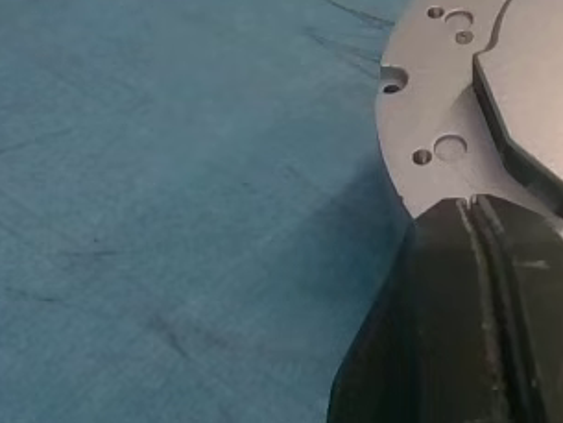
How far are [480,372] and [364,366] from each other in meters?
0.01

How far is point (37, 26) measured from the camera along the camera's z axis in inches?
7.24

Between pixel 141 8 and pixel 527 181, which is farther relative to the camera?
pixel 141 8

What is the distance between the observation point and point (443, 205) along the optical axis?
94 mm

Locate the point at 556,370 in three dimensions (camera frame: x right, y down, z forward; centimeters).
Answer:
(2.4, 1.4, 6.1)

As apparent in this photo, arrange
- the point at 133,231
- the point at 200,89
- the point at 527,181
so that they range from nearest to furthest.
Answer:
the point at 527,181 < the point at 133,231 < the point at 200,89

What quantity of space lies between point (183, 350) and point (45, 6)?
0.11 metres

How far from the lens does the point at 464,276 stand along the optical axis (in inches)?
2.90

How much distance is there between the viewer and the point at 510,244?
79 millimetres

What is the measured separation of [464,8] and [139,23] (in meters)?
0.09

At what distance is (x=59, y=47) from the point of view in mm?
178

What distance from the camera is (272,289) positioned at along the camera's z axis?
128 mm

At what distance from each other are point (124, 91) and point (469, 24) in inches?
3.08

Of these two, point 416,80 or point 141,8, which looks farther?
point 141,8

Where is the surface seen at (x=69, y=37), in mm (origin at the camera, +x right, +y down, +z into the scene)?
(-50, -42, 181)

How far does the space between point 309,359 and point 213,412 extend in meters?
0.02

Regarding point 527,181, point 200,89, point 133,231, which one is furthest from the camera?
point 200,89

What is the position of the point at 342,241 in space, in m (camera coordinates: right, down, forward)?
(0.012, 0.005, 0.138)

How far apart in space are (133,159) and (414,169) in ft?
0.20

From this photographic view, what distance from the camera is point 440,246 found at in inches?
3.15

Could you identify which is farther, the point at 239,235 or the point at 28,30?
the point at 28,30

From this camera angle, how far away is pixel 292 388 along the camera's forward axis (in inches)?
4.51

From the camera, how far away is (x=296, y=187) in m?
0.15
